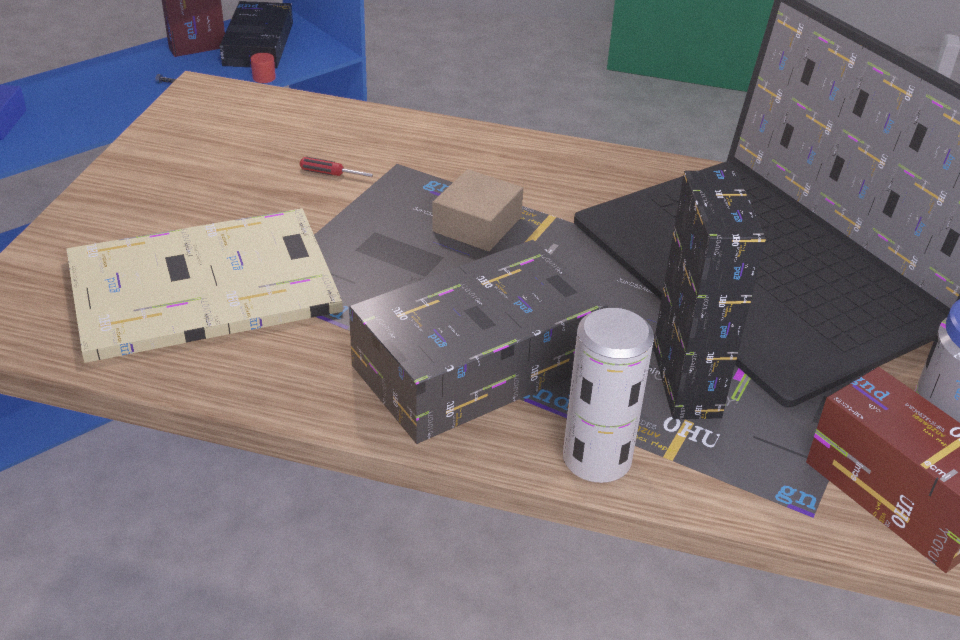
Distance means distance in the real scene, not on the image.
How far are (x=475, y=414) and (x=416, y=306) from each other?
0.098 meters

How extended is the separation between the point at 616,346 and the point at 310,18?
149.5 cm

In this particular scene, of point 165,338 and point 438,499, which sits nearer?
point 165,338

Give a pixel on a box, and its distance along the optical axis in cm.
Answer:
[470,338], 88.0 cm

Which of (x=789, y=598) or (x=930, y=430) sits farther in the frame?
(x=789, y=598)

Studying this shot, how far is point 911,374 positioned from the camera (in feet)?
3.164

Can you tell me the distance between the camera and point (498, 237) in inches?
42.69

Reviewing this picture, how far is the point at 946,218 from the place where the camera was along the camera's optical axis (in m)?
0.985

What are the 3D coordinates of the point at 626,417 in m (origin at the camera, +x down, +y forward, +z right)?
(0.070, 0.812, 0.105)

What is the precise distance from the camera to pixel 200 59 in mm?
1975

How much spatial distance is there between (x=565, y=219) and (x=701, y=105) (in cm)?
205.4

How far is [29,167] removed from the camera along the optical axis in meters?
1.704

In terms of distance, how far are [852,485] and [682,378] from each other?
0.148m

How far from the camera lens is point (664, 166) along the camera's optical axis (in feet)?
3.949

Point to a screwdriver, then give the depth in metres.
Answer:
(327, 167), 1.159 metres

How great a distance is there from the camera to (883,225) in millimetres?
1043

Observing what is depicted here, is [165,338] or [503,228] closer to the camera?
[165,338]

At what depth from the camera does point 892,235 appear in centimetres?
103.7

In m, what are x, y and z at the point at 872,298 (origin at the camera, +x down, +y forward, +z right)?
(-0.019, 1.021, 0.353)
